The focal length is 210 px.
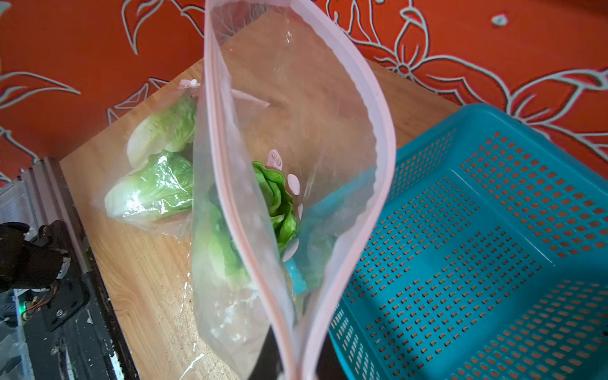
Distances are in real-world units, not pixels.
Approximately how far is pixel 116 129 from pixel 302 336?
68.7cm

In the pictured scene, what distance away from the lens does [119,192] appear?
34.6 cm

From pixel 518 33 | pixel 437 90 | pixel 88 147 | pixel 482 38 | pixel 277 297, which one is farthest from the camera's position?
pixel 88 147

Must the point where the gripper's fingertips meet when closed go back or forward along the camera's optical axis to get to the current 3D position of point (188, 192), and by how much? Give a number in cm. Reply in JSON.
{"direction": "forward", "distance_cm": 24.6}

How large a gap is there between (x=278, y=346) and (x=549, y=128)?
549 mm

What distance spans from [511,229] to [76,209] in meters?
0.826

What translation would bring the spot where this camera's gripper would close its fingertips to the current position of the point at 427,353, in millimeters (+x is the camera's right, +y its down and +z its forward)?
(170, 156, 185)

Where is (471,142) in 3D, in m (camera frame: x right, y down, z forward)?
(0.270, -0.063, 0.330)

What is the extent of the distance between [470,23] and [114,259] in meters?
0.741

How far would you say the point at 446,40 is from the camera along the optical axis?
394 millimetres

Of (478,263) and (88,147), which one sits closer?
(478,263)

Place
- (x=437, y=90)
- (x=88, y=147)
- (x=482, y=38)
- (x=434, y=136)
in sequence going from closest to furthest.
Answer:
(x=434, y=136) → (x=482, y=38) → (x=437, y=90) → (x=88, y=147)

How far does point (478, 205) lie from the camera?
348mm

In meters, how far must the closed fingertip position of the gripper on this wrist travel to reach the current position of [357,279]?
0.263

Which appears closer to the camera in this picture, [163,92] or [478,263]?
[478,263]

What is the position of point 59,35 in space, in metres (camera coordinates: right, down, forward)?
(-0.501, -0.292, 0.445)

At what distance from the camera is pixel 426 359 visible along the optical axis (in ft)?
0.911

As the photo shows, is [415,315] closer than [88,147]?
Yes

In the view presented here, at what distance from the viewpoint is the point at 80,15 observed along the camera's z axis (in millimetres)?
451

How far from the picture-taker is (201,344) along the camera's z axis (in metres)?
0.324

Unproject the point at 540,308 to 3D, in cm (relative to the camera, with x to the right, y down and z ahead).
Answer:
(32.0, 15.1, 27.9)

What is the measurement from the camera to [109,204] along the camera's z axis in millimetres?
355

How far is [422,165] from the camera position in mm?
336

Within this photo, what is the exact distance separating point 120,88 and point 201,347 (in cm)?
62.4

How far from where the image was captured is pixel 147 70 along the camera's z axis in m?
0.586

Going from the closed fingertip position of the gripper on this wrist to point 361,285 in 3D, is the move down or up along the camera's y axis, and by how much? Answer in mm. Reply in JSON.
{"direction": "down", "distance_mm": 91}

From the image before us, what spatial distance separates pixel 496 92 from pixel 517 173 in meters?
0.175
